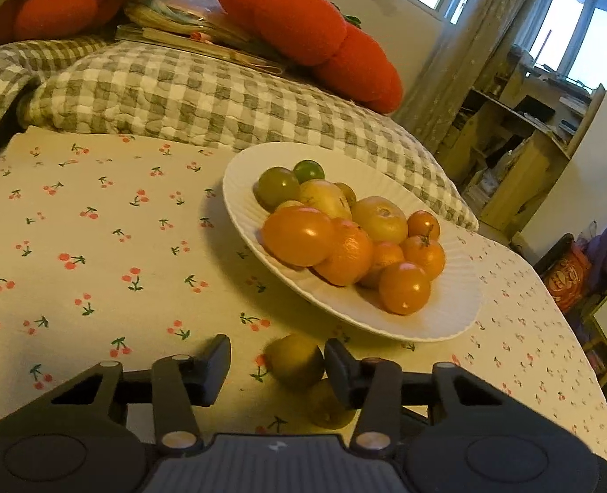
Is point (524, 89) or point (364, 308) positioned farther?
point (524, 89)

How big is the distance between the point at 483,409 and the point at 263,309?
145 millimetres

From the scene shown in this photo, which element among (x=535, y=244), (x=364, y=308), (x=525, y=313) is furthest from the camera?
(x=535, y=244)

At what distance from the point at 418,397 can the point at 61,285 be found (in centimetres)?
17.6

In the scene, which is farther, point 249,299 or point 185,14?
point 185,14

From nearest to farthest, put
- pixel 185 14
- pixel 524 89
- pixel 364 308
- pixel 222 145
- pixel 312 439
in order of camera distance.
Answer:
pixel 312 439 < pixel 364 308 < pixel 222 145 < pixel 185 14 < pixel 524 89

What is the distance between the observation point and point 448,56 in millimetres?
1826

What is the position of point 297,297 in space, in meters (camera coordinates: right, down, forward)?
(-0.003, 0.032, 0.209)

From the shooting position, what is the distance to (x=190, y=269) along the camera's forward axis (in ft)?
0.623

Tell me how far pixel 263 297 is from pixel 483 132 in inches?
97.14

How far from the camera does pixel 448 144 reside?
85.05 inches

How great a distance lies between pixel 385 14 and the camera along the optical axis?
180.9 centimetres

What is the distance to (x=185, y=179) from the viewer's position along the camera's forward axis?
0.823 feet

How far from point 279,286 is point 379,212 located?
0.321ft

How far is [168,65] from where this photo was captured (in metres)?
0.282

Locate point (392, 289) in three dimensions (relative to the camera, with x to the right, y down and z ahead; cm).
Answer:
(5.2, 2.4, 18.5)

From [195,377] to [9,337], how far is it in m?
0.108

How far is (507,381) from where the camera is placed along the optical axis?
0.785 ft

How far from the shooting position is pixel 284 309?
197mm

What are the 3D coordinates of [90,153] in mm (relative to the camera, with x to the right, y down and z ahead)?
(-177, -82, 228)

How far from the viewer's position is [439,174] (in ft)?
1.408

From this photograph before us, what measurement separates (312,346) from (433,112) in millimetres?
2324

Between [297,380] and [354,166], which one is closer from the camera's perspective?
[297,380]
